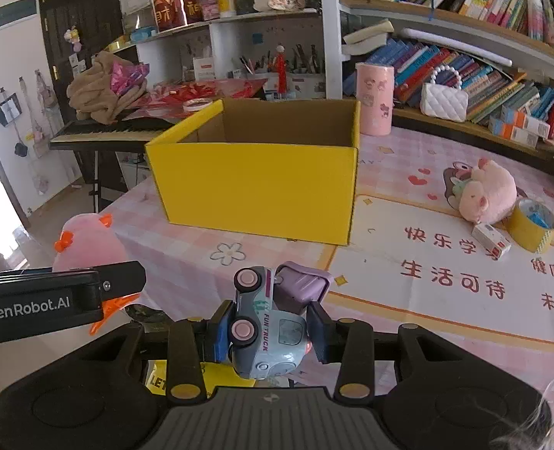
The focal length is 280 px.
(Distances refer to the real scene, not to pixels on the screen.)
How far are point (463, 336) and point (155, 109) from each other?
33.78 inches

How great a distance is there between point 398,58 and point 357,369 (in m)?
0.813

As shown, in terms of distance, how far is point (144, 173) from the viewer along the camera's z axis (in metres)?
1.314

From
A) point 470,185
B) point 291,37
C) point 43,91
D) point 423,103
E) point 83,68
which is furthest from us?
point 43,91

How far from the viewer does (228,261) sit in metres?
0.317

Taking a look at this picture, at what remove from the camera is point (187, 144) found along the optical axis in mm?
294

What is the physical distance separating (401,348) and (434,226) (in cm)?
32.4

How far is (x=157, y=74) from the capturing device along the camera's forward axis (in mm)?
1054

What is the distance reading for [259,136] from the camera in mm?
505

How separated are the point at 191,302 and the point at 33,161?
8.023 feet

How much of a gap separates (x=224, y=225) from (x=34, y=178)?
247.4 cm

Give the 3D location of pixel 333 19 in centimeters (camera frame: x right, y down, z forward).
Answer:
(14.4, -51.4, 57.4)

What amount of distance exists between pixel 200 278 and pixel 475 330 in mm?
303

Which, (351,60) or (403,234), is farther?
(351,60)

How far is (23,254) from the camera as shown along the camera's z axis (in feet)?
5.012

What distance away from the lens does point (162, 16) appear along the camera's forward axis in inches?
29.11

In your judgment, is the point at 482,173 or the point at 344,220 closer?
the point at 344,220

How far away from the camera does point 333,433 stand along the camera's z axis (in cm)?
4.3

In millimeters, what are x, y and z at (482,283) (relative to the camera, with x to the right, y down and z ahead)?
(235, 63, 262)

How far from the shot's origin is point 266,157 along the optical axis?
28.2 centimetres

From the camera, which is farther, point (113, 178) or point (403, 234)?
point (113, 178)

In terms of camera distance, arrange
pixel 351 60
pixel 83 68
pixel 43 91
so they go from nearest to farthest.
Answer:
pixel 351 60, pixel 83 68, pixel 43 91

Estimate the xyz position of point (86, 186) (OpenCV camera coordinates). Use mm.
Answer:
(-1723, -375, 2185)
